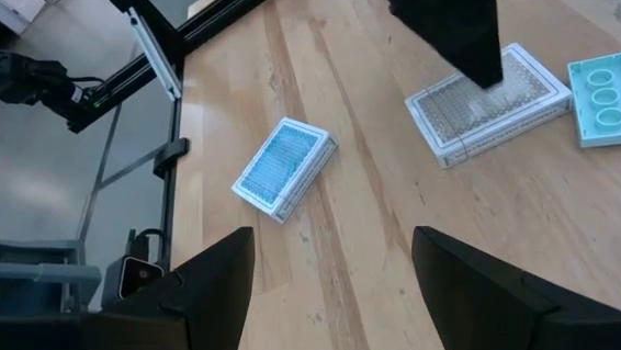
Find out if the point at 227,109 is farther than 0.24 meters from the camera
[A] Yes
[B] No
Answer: [A]
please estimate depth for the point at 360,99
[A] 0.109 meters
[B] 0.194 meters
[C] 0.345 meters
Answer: [C]
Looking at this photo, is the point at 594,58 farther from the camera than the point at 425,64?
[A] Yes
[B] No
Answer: [B]
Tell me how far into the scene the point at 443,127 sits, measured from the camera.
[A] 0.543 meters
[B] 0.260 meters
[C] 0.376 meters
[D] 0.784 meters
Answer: [B]
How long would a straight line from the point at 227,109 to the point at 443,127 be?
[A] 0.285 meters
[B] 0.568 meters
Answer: [A]
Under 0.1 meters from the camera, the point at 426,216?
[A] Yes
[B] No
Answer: [B]
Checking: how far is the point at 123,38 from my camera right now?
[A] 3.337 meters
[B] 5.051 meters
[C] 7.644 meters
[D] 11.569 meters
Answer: [A]
